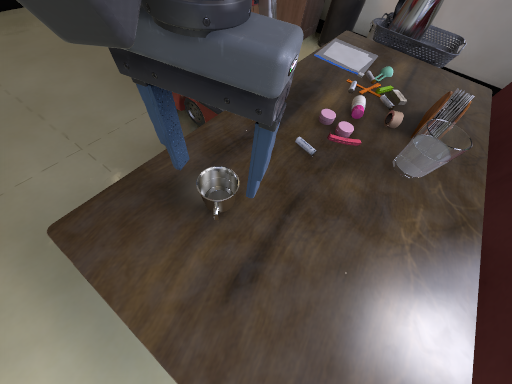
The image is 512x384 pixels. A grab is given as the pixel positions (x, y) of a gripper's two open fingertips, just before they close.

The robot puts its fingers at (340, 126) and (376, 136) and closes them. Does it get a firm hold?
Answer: No

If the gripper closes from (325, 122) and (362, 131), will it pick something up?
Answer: No

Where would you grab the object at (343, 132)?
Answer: [[325, 132], [363, 142]]

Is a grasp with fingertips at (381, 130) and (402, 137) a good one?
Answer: No

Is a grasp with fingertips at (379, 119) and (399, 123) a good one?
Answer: Yes

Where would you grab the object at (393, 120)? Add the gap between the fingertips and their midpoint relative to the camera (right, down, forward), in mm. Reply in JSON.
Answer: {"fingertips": [[379, 116], [401, 130]], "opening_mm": 61, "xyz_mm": [333, -171, 485]}

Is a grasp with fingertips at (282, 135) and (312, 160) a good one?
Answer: No

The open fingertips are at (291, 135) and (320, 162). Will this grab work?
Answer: Yes

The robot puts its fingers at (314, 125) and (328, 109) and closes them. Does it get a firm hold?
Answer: Yes

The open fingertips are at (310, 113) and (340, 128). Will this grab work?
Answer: No

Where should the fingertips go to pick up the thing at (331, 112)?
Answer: [[315, 114], [337, 124]]

